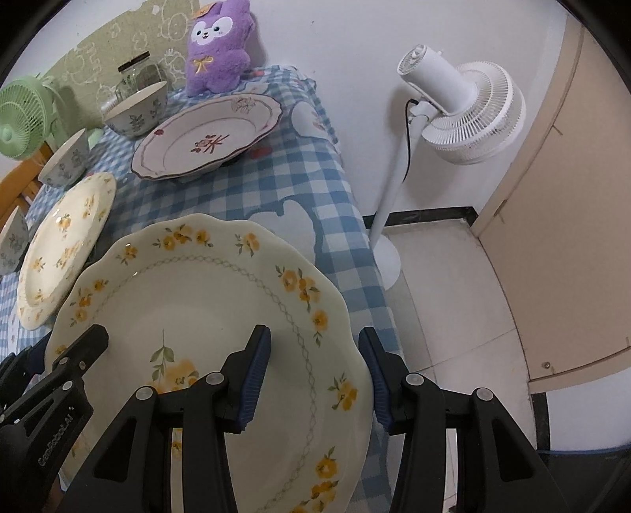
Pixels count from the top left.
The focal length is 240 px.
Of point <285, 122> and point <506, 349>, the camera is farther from point <506, 349>.
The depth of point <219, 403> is 0.065m.
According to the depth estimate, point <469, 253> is 1.014m from the camera.
